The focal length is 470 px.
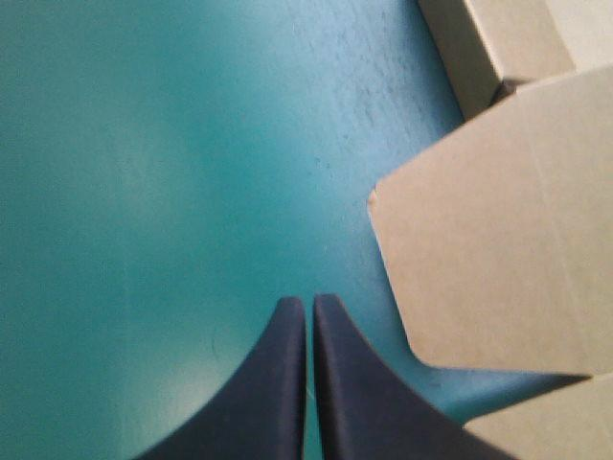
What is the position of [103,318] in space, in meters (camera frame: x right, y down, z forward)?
(-0.162, 0.092, 0.388)

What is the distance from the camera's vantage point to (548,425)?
288 mm

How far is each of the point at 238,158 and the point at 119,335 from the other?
6.76 inches

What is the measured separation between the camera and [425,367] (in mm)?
326

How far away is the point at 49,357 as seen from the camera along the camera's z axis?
39.0 cm

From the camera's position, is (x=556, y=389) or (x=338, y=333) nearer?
(x=338, y=333)

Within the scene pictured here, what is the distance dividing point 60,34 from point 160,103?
0.467ft

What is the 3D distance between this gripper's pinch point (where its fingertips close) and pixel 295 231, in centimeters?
25.1

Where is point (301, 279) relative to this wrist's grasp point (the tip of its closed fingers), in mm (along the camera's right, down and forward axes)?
(-3, 24, 240)

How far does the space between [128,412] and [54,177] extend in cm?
21.7

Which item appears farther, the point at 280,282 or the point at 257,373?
the point at 280,282

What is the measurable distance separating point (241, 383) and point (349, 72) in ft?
1.15

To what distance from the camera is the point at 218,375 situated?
35.7 centimetres

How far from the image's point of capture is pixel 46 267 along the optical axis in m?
0.41

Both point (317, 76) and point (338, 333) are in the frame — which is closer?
point (338, 333)

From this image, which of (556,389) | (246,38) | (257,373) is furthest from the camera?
(246,38)

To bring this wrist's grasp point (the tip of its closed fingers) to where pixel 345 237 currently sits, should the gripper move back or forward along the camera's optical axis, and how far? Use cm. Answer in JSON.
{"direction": "forward", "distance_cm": 24.0}

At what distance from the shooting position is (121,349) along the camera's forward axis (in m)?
0.38

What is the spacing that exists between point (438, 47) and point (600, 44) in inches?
4.58

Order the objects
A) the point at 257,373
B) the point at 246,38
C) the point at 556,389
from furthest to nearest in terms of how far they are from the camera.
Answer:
the point at 246,38 > the point at 556,389 > the point at 257,373

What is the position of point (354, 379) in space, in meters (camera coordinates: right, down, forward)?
(0.009, 0.029, 0.079)

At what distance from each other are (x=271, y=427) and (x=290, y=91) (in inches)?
14.21

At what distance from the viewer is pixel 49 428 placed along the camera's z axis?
0.38 meters

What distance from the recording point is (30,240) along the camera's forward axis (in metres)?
0.42

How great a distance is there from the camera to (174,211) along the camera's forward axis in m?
0.40

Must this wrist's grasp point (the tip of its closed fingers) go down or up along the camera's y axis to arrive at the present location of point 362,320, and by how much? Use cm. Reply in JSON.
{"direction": "down", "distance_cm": 5.1}

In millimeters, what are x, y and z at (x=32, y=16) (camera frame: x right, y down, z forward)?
(-276, -193, 488)
